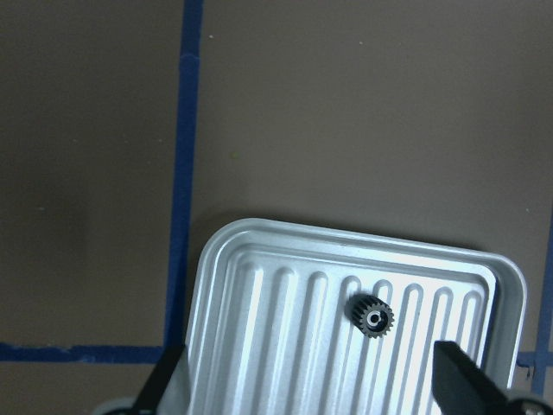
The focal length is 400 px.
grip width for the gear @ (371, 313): 2.3 centimetres
